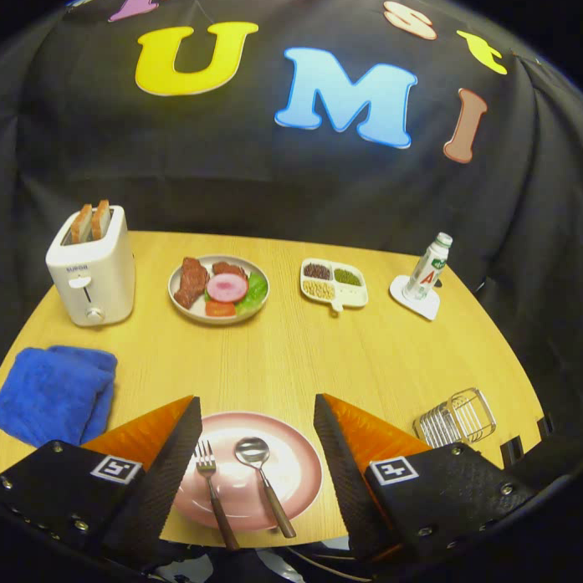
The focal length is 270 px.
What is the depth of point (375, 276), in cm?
74.7
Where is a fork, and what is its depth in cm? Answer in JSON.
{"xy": [212, 488], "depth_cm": 24.6}
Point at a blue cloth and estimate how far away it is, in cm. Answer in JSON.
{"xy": [55, 394], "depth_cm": 24.2}
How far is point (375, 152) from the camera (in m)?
0.604
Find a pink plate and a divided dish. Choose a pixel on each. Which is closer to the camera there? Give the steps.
Pink plate: pixel (300, 470), depth ≈ 28.2 cm
Divided dish: pixel (334, 283), depth ≈ 65.2 cm
Compare the depths: 28.2 < 65.2
Closer: pink plate
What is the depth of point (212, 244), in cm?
74.0
